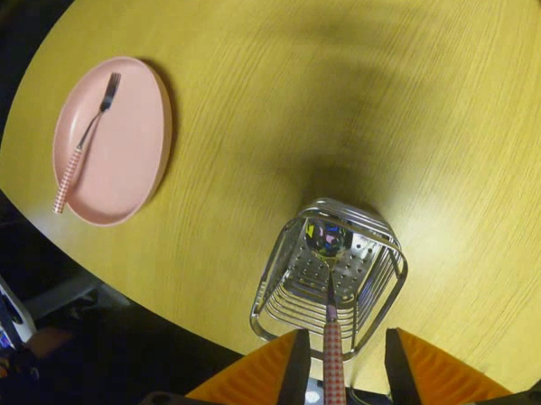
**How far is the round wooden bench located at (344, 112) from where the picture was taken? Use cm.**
23.6

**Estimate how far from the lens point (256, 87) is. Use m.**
0.258

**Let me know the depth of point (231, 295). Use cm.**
30.1

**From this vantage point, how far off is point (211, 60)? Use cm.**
26.9

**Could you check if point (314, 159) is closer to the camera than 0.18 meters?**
no

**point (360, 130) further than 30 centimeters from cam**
no

